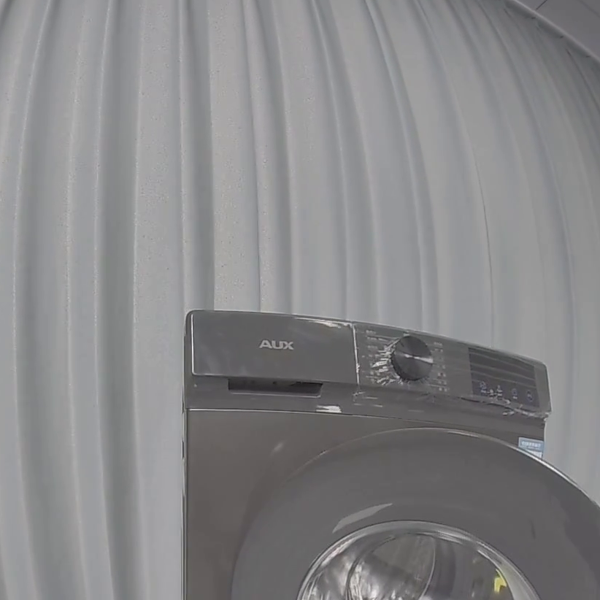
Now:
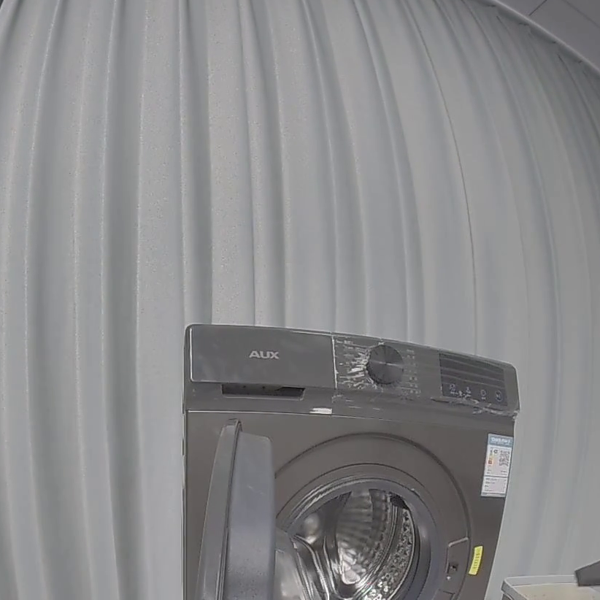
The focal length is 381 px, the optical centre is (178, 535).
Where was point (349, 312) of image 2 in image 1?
[360, 306]
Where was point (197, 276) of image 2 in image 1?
[198, 265]
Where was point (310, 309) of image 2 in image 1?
[319, 302]
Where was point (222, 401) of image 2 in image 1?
[227, 397]
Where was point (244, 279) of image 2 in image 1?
[248, 271]
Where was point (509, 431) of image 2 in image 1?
[540, 435]
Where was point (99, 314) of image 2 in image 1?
[93, 306]
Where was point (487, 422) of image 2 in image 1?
[519, 424]
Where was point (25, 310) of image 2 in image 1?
[13, 303]
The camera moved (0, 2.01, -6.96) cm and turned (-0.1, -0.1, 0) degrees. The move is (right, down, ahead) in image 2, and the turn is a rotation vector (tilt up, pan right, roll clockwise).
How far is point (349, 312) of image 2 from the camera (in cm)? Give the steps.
Match in image 1: (360, 306)
Lens distortion: too large to triangulate
Depth by eye ≈ 88.8 cm
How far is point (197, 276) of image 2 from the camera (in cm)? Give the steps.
Match in image 1: (198, 265)
Lens distortion: too large to triangulate
Depth by eye ≈ 85.3 cm
